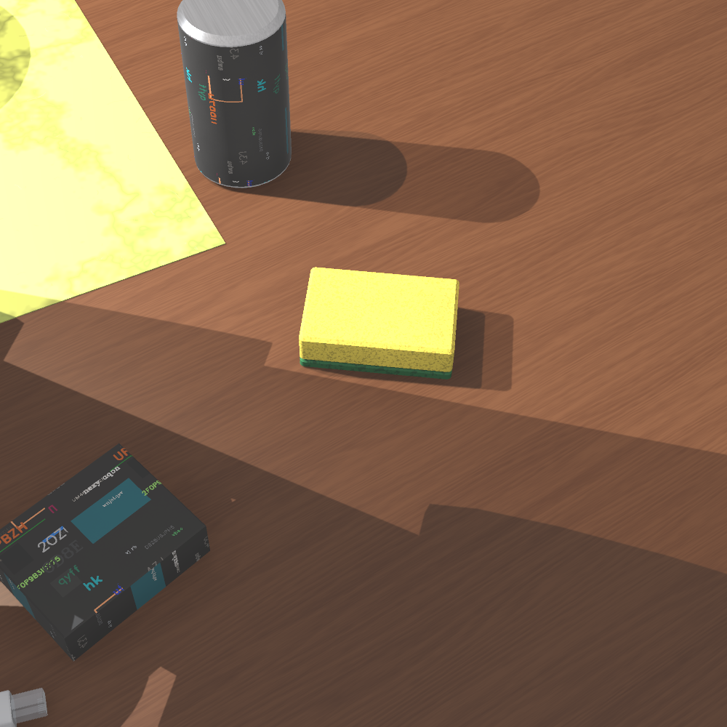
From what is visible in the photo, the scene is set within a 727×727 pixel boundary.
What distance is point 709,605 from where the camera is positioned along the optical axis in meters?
0.61

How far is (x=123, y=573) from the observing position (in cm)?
58.6

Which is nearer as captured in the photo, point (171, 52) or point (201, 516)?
point (201, 516)

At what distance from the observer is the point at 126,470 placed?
624 mm

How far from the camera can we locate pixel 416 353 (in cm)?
68.2

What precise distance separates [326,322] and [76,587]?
0.21 m

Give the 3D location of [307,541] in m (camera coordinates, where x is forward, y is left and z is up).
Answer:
(0.630, 0.030, -0.094)

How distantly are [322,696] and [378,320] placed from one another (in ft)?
0.72

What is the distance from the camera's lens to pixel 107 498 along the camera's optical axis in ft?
2.01

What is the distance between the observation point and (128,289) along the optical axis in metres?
0.74

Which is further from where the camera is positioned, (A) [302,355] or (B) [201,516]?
(A) [302,355]

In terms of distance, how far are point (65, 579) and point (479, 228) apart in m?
0.35

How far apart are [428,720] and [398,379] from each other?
207 millimetres

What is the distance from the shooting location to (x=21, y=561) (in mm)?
589

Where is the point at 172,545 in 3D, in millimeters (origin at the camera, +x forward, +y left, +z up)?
(596, 96, -92)

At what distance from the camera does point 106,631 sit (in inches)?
23.31

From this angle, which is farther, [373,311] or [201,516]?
[373,311]
